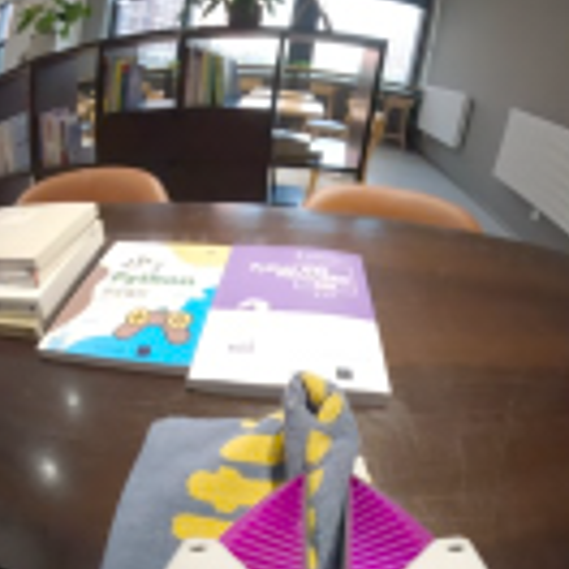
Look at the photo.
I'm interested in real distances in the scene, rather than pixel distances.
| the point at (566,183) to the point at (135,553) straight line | 2813 millimeters |
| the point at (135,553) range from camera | 169 millimeters |
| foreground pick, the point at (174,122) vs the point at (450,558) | the point at (450,558) |
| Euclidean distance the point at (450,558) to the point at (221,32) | 1607 millimeters |
